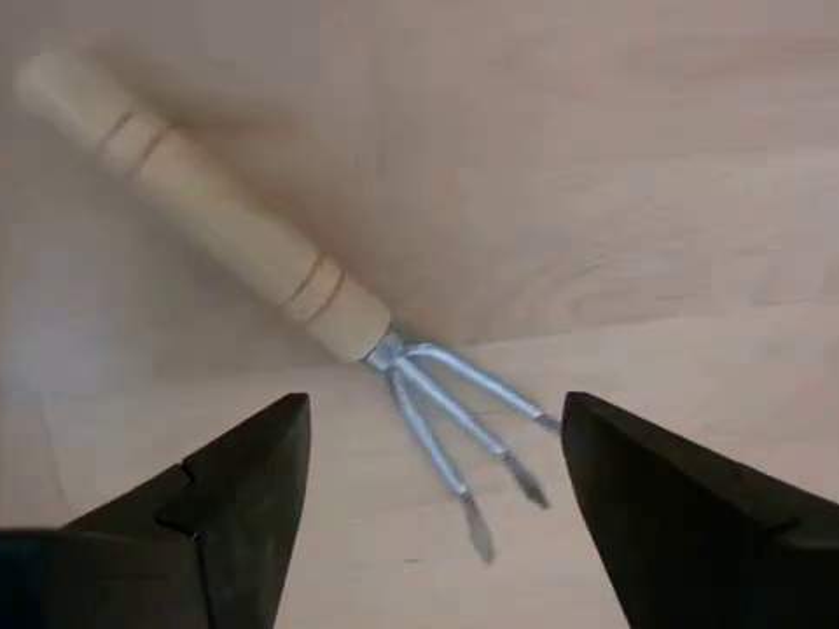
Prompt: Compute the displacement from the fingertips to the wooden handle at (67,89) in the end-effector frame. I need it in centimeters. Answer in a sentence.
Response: I can touch the wooden handle with my fingertips by moving 8.1cm to the left, 5.9cm up and 3.9cm forward.

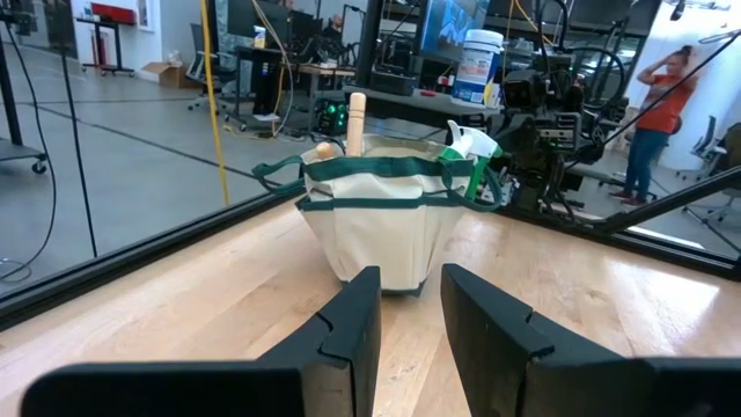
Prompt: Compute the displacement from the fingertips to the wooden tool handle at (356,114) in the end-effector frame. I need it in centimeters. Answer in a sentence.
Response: I can touch the wooden tool handle at (356,114) with my fingertips by moving 2.9cm to the left, 1.8cm up and 30.2cm forward.

